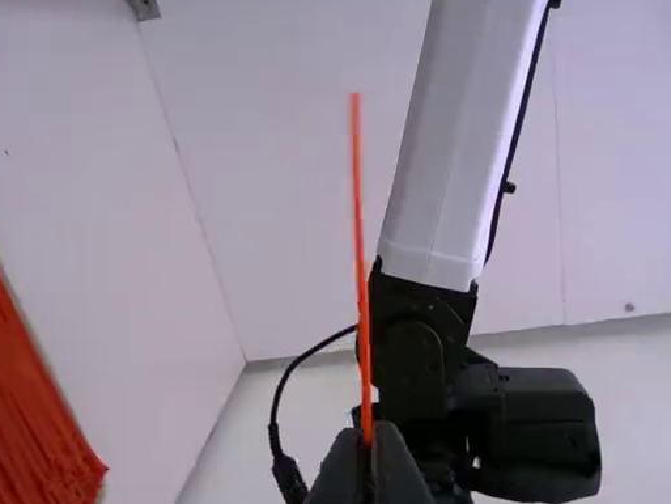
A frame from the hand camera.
- depth difference (the surface at (172,96) farther than the surface at (68,367)): 28 centimeters.
- the surface at (536,492) depth from viewpoint: 27 centimeters.
- depth reading for the surface at (543,202): 82 centimeters.
- the surface at (543,202) / the surface at (301,267) distance: 43 centimeters.
- estimated depth of the surface at (419,409): 27 centimeters.
- more distant of the surface at (301,267) / the surface at (509,28): The surface at (301,267).
- distance from the surface at (536,492) to the surface at (419,409): 8 centimeters.
